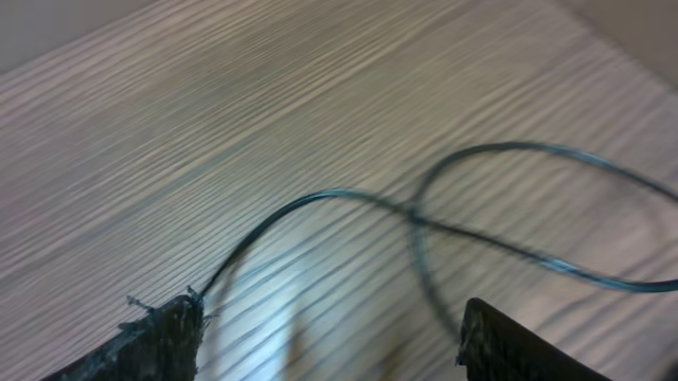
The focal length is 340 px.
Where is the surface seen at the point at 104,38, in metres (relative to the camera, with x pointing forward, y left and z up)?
(0.290, 0.198, 0.128)

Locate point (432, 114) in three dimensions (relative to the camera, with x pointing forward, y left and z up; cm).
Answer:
(25.6, -7.2, 5.5)

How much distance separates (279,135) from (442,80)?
13.3cm

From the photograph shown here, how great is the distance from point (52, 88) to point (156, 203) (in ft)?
0.468

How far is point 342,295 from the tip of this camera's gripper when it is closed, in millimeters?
120

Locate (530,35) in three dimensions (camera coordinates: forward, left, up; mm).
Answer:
(282, -161, 127)

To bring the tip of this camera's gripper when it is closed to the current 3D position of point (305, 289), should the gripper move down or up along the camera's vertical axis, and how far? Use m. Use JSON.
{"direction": "down", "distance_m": 0.027}

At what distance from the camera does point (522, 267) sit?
0.704ft

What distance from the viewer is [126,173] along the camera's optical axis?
243mm

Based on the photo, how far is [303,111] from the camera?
259mm

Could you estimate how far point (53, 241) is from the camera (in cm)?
22.6

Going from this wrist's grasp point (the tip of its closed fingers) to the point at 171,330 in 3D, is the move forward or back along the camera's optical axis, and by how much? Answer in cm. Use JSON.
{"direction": "back", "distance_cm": 1.9}

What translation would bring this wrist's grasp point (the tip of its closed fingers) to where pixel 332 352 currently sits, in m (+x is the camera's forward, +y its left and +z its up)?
(0.104, 0.002, -0.061)

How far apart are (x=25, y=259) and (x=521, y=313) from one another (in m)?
0.316

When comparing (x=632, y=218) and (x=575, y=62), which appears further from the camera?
(x=575, y=62)

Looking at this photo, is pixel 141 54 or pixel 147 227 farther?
pixel 141 54

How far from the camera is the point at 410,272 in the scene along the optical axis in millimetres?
215

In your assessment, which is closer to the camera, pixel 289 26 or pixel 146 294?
pixel 146 294

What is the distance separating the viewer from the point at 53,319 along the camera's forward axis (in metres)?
0.208

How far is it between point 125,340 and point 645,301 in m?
0.270

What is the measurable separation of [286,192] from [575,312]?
19.5 centimetres

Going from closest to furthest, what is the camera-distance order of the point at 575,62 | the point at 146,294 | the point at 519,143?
the point at 146,294 → the point at 519,143 → the point at 575,62

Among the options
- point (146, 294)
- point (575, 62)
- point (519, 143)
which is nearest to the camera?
point (146, 294)

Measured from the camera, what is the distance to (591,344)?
19.8 centimetres

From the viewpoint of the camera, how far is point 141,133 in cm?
25.5

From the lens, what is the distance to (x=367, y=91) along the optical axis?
265 millimetres

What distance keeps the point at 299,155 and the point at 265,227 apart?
5.7 centimetres
